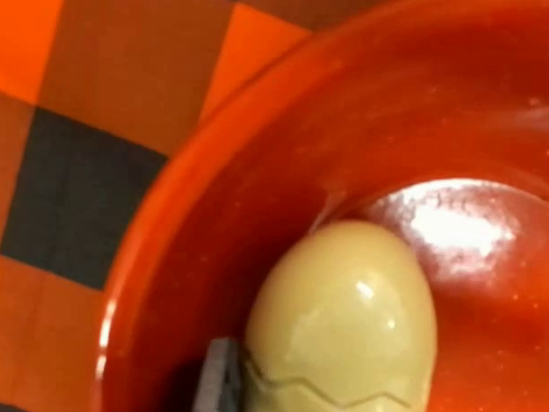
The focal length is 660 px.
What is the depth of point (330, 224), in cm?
17.3
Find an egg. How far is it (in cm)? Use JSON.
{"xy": [341, 323], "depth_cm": 14.9}
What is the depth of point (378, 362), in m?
0.150
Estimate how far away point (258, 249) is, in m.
0.162
